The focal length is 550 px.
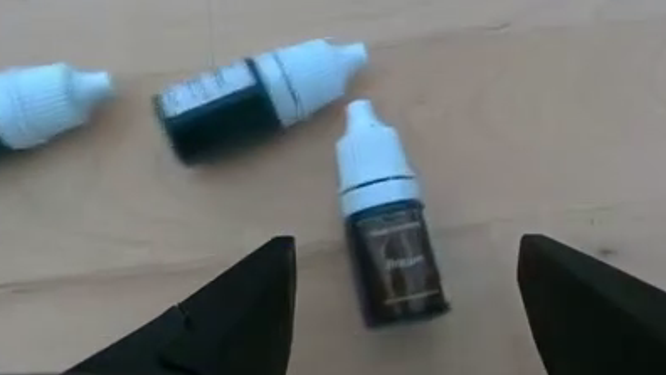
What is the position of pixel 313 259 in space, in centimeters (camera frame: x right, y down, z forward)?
(-0.4, 1.7, 12.9)

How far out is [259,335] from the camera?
8.0 centimetres

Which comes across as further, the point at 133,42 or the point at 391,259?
the point at 133,42

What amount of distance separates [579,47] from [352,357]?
9.8 cm

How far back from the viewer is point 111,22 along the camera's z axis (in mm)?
143

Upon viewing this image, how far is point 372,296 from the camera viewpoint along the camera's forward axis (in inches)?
4.52

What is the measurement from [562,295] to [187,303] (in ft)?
0.191

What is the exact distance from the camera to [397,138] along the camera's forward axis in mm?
135

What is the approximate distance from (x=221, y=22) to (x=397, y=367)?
96 millimetres

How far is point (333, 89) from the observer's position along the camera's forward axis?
0.127m

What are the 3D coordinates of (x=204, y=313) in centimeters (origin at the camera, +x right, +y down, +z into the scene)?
(-1.7, 1.7, 7.5)

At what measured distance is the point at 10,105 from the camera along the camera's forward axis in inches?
4.79

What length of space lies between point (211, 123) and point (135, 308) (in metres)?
0.046

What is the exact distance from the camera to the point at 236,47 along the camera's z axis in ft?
0.463

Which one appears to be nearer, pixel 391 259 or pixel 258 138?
pixel 391 259

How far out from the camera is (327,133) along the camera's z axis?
0.136 meters

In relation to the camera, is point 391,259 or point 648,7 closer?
point 391,259

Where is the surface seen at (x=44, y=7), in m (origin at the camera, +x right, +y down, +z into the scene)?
(-0.076, -0.048, 0.144)

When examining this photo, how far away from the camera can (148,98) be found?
138mm

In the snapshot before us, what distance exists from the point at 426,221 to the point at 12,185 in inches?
3.93

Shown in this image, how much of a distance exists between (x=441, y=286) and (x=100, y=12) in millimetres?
112
